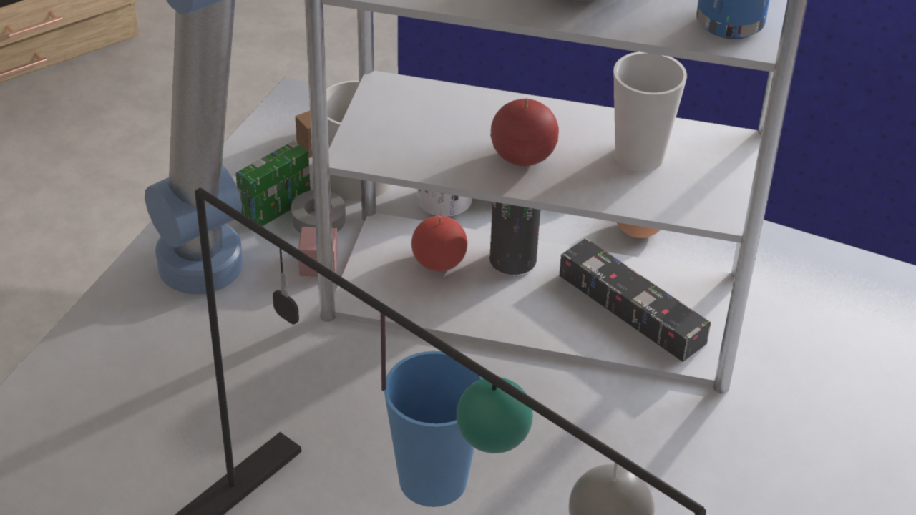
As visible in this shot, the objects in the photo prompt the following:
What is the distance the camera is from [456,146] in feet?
5.359

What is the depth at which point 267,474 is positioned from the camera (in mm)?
1571

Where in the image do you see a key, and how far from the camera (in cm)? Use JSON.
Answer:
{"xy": [285, 302], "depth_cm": 130.4}

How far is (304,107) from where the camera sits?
2023 mm

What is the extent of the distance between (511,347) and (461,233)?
0.144 m

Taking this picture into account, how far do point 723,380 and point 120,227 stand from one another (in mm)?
1640

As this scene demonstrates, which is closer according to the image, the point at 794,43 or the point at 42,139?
the point at 794,43

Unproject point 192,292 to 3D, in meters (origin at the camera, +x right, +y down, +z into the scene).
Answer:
(-0.292, 0.038, 1.762)

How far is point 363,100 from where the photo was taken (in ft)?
5.534

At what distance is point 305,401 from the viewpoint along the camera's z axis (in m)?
1.655

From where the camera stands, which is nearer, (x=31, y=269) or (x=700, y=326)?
(x=700, y=326)

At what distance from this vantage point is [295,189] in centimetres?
186.3

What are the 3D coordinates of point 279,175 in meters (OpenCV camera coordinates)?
(-0.204, -0.094, 1.829)

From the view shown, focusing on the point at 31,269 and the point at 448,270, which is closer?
the point at 448,270

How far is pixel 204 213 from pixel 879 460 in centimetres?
73.9

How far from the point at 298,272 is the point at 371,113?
229mm

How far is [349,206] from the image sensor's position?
188.5cm

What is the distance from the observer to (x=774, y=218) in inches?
91.75
